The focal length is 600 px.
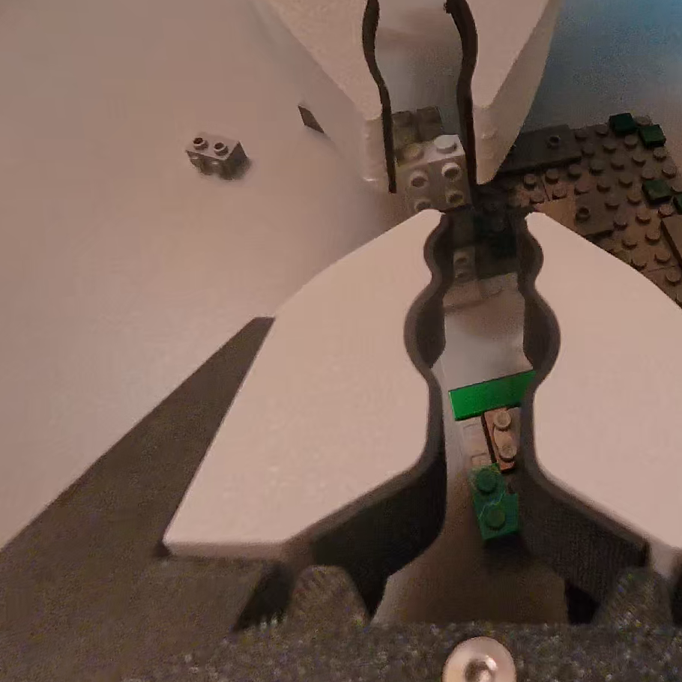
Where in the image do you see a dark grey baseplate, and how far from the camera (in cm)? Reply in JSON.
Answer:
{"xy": [635, 204], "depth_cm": 18.1}

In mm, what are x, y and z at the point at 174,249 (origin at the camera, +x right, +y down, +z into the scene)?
(-51, -32, 215)

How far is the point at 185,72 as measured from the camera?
9.96 inches

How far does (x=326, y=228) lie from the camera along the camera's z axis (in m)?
0.21

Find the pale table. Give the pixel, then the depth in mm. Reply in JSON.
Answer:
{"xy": [43, 282], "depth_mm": 219}

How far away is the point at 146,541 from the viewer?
7.3cm

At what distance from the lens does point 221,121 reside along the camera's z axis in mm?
238

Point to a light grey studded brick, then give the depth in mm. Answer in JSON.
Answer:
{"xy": [436, 169], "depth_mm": 138}

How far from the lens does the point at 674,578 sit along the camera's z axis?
5.9 cm

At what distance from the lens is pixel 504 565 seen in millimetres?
153

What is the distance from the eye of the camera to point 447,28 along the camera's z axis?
9.46 inches

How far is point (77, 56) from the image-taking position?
0.879 feet
